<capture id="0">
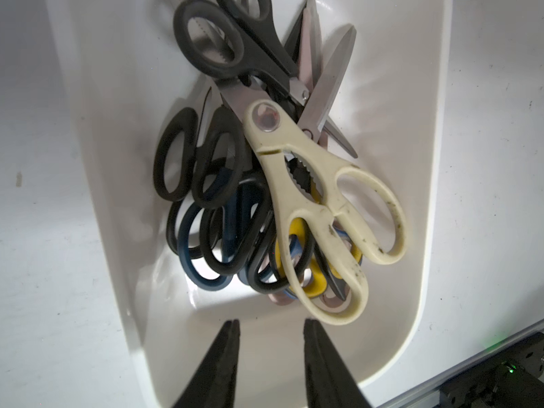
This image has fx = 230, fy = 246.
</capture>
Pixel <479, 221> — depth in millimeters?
253

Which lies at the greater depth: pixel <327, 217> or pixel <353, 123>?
pixel <353, 123>

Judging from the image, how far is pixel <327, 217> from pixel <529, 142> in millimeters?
301

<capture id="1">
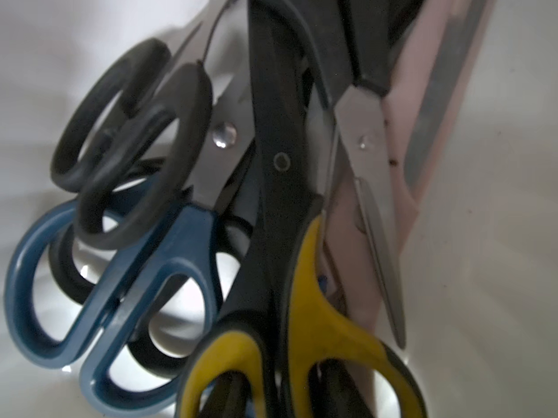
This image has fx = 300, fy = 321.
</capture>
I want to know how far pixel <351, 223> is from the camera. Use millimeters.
97

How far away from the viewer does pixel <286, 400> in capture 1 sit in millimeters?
81

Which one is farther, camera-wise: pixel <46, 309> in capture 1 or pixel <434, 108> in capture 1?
pixel <46, 309> in capture 1

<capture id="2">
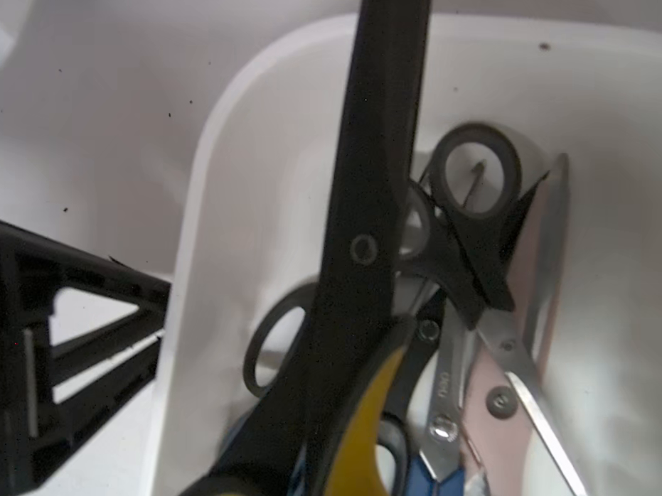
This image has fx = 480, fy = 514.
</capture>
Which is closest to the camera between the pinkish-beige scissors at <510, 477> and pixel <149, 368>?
pixel <149, 368>

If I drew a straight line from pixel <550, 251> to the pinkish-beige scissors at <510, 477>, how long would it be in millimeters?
83

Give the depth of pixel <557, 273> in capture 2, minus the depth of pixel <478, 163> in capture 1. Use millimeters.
100

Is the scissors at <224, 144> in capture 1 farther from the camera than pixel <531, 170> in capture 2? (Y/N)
N.

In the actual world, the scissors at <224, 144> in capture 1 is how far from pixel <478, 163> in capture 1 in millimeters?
79

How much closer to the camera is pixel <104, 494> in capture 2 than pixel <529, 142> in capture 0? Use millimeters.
37

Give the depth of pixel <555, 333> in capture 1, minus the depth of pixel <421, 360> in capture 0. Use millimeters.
-173

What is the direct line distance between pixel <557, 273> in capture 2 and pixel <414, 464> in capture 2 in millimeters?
87

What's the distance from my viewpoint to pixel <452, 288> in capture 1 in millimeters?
102

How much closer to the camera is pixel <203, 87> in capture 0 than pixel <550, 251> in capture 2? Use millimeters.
50

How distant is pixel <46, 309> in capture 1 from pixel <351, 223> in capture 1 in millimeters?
128

